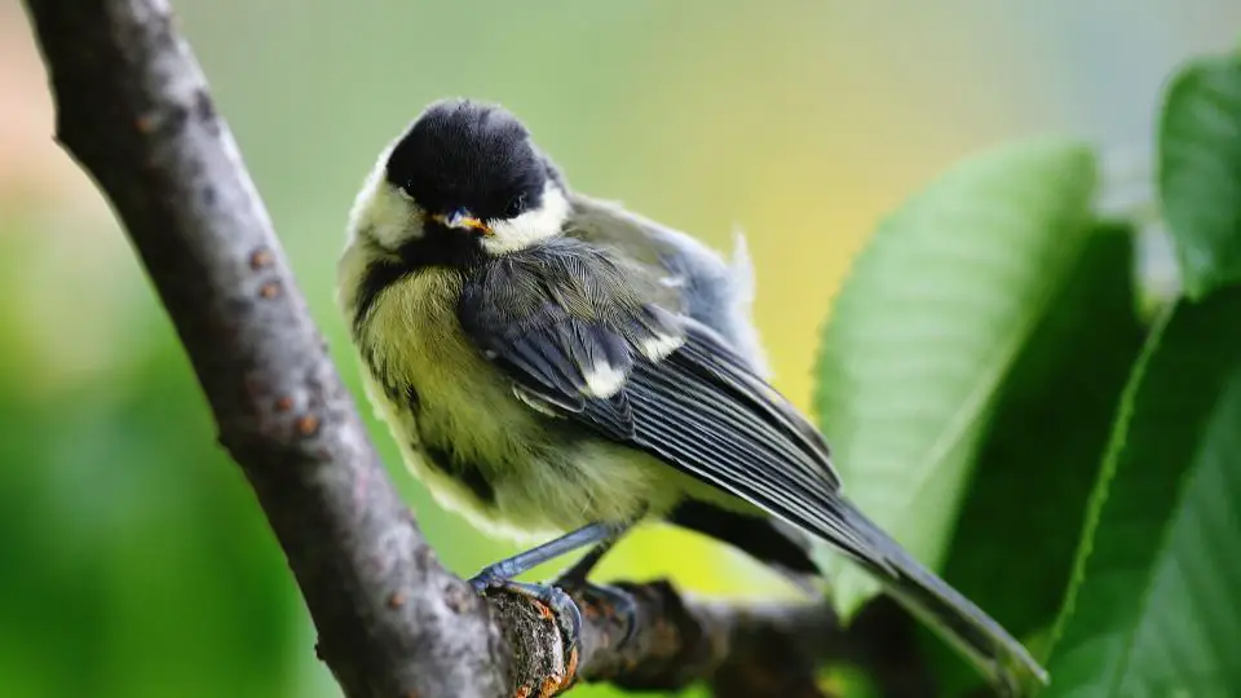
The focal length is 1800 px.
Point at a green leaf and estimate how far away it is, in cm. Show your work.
Location: (944, 334)
Opposite edges: (839, 609), (1037, 140)
Span in the image = √((1037 - 839)² + (609 - 140)²) = 509 px
Actual span ≈ 7.0 cm
Distance from the camera = focal length × actual span / span in the image = 1800 × 7.0 / 509 = 24.8 cm
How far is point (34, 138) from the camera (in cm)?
28.1
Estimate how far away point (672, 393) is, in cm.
25.9
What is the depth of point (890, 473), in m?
0.24
